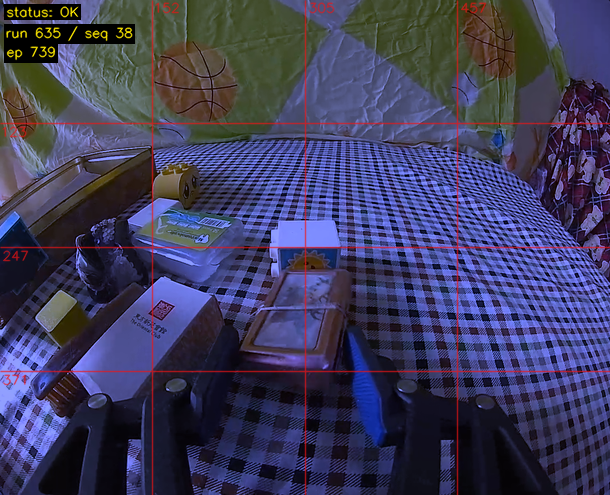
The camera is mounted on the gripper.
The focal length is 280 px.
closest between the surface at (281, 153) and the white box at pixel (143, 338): The white box at pixel (143, 338).
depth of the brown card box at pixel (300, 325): 11.4 cm.
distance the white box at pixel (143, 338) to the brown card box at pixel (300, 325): 7.4 cm.
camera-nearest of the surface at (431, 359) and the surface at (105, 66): The surface at (431, 359).
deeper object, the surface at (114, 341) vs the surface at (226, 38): The surface at (226, 38).
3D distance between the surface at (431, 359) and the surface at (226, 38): 50.1 cm.
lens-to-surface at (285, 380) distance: 10.4 cm.
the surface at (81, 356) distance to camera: 9.4 cm.
